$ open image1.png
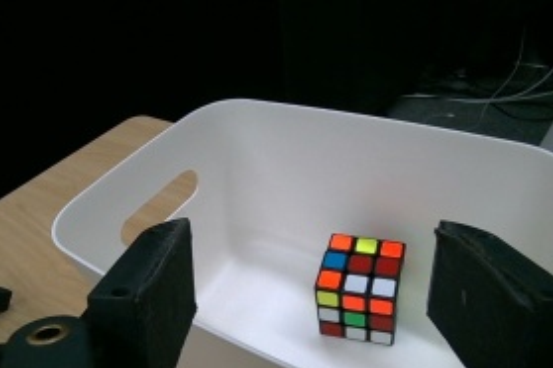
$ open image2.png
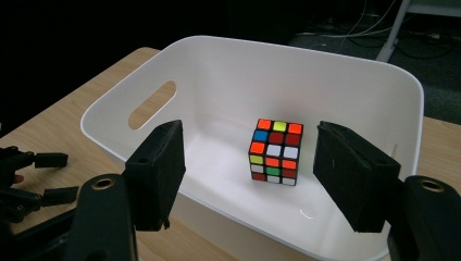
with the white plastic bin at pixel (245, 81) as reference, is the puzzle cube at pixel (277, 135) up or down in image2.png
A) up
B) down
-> B) down
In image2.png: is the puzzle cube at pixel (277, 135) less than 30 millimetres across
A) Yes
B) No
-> B) No
